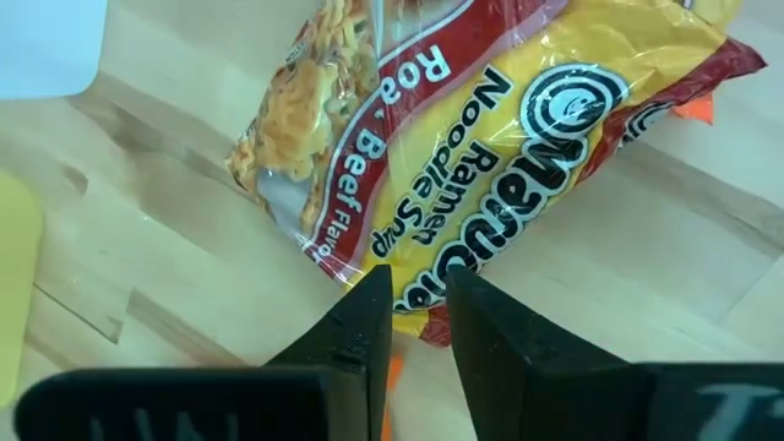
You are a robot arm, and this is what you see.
<question>To center the gripper's aim on the packet at pixel [404, 159], which vertical direction in the camera picture?</question>
<answer>Direction: up.</answer>
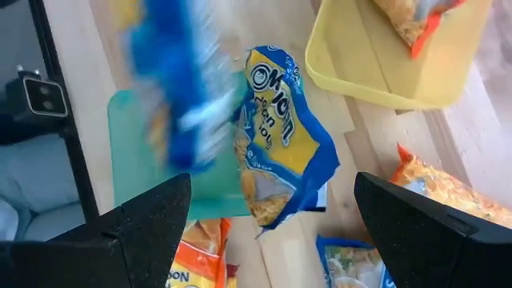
<question>To center the gripper's aim on the blue packet at pixel [354, 268], which vertical direction in the camera picture?</question>
<answer>Direction: down.</answer>
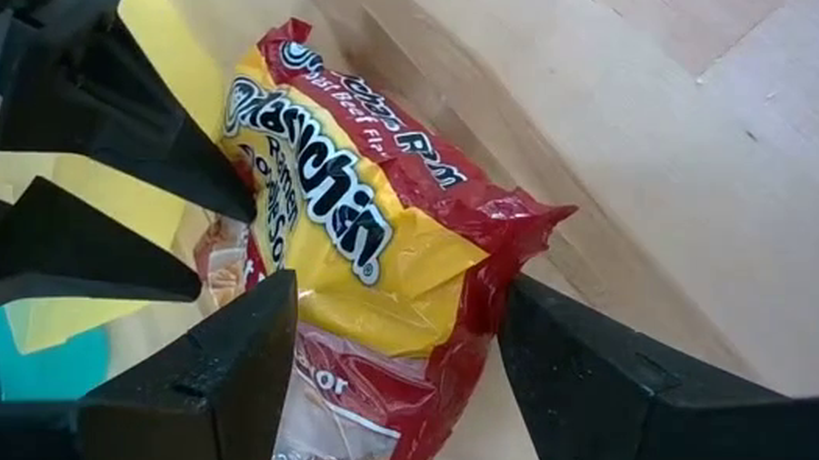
<question>To center the gripper's aim on the packet at pixel [403, 237], which vertical direction in the camera picture?</question>
<answer>Direction: up.</answer>
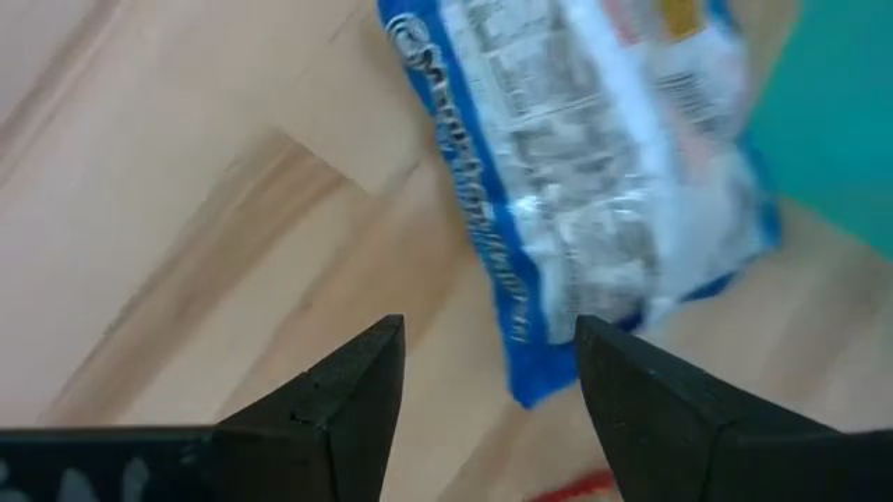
<question>To center the gripper's aim on the packet at pixel [581, 91], which vertical direction in the camera picture?</question>
<answer>Direction: up.</answer>
